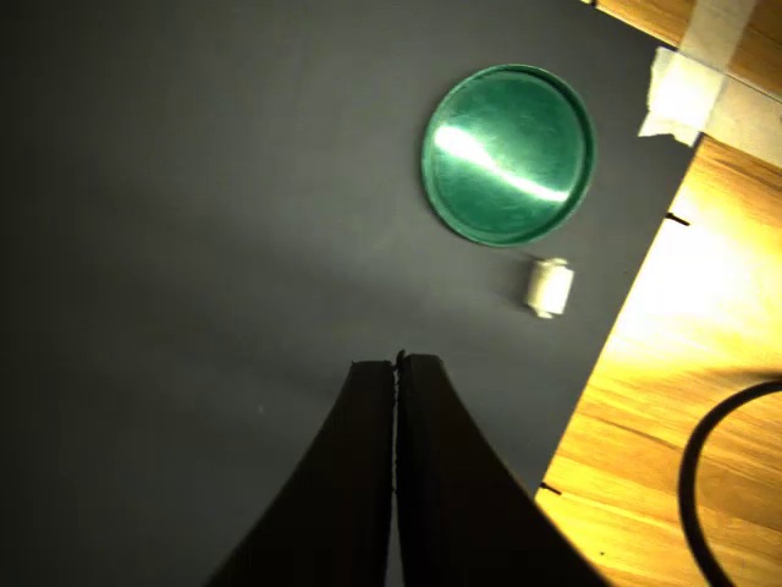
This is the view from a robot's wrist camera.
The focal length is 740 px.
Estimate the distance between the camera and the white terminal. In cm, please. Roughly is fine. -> 33 centimetres.
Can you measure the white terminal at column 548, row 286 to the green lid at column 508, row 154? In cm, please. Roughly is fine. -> 6 centimetres.
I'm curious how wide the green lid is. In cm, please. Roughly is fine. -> 8 centimetres.
